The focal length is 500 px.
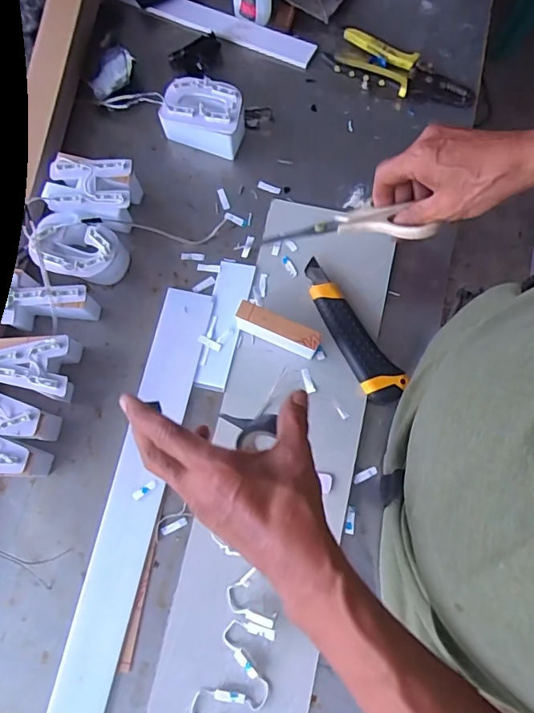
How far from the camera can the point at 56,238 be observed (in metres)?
0.496

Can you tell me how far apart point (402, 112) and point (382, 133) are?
3.6 centimetres

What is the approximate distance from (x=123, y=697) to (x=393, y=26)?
2.489 feet

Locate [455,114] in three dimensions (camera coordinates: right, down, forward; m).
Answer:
(0.215, -0.275, 0.567)

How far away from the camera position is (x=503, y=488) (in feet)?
0.856

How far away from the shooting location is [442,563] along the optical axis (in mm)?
288

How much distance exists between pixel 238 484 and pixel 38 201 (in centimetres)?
36.5

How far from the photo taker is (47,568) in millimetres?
465

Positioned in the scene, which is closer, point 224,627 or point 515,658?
point 515,658

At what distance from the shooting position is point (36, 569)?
46.2 cm

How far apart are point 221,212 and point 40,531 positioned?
0.372 meters

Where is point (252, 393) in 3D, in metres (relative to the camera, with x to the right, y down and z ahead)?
(-0.015, 0.036, 0.494)

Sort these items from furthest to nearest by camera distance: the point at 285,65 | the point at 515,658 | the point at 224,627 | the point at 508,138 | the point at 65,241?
the point at 285,65 > the point at 65,241 > the point at 224,627 > the point at 508,138 > the point at 515,658

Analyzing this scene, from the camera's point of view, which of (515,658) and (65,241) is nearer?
(515,658)

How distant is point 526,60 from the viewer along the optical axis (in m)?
1.410

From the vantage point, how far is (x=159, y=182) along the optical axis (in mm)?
560

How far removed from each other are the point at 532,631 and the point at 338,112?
53.0 cm

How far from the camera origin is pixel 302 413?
369 millimetres

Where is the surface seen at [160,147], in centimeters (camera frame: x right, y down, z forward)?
(-12.2, -23.9, 57.0)

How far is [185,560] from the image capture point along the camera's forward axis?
470 millimetres

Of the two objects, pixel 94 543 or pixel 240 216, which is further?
pixel 240 216

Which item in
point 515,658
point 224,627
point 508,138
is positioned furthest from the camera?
point 224,627

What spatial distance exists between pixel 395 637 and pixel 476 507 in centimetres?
9.5
